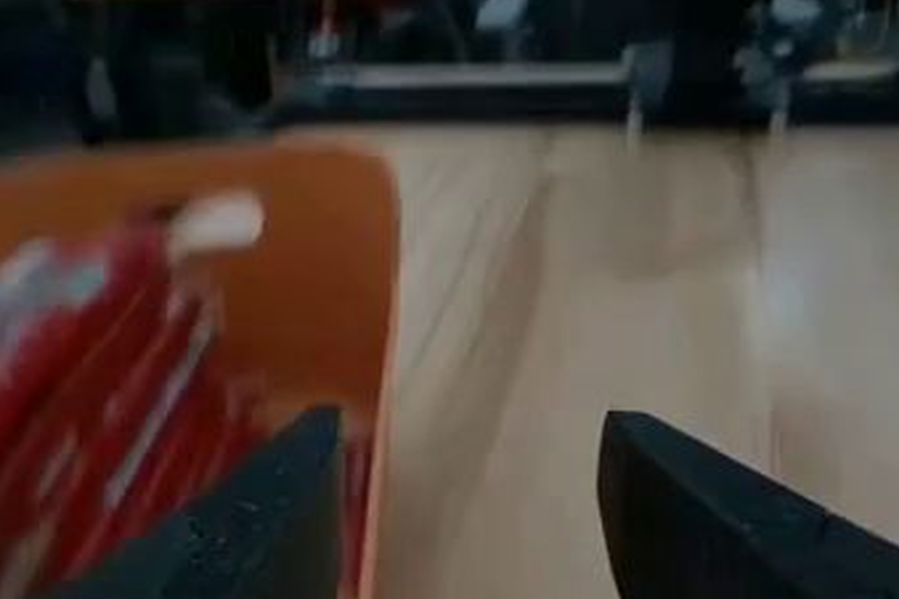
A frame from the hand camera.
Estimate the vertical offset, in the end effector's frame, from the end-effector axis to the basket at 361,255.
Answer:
down: 1.9 inches
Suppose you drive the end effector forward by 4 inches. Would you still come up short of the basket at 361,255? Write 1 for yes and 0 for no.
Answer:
1
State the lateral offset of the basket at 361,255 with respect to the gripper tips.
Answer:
left: 1.2 inches
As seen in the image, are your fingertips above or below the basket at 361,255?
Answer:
below
